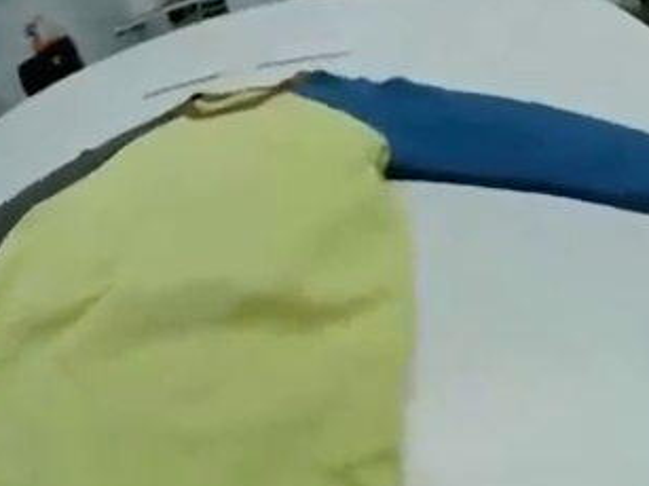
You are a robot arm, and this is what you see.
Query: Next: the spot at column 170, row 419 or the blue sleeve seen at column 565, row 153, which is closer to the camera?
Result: the spot at column 170, row 419
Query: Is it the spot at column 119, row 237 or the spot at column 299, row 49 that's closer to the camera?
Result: the spot at column 119, row 237
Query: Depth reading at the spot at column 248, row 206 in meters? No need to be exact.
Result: about 0.26 meters
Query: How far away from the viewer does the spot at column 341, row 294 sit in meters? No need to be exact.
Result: about 0.19 meters
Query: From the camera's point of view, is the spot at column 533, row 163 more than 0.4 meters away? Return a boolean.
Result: false
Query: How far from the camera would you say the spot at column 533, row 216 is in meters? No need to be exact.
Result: about 0.21 meters
